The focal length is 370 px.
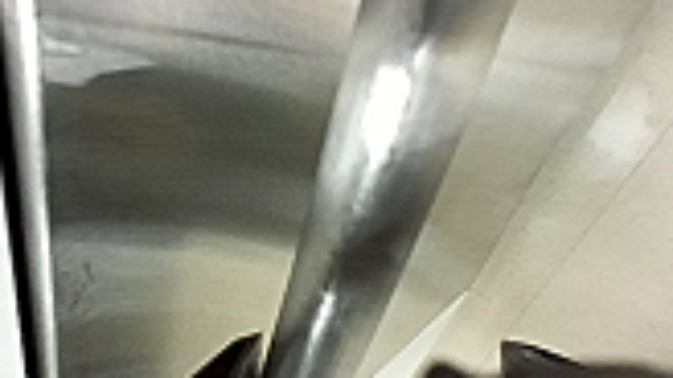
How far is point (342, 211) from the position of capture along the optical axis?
0.082 m

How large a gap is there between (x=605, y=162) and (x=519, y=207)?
17.0cm

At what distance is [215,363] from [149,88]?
0.092 meters

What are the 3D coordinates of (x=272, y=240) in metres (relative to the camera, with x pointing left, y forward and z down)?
(0.036, 0.210, 0.029)

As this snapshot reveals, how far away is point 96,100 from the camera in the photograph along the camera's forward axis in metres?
0.119

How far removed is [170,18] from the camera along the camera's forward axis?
0.118m

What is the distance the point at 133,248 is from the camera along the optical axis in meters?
0.160

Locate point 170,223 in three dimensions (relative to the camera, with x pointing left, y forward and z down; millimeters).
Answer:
(74, 165, 16)

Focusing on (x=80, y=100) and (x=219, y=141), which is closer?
(x=80, y=100)

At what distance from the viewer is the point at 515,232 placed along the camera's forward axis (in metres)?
0.788

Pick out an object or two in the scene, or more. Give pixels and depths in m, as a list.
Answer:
- shiny steel bar handle (375, 170): 0.077 m
- dishwasher (166, 203): 0.157 m

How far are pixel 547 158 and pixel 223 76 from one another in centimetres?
73.0

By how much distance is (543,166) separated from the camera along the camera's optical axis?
28.58 inches

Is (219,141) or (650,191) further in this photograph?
(650,191)

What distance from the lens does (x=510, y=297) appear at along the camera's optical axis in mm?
814

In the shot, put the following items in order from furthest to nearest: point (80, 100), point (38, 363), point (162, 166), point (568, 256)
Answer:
point (568, 256), point (38, 363), point (162, 166), point (80, 100)

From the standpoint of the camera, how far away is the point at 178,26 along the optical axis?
12.1cm

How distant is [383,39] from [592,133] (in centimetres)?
78.4
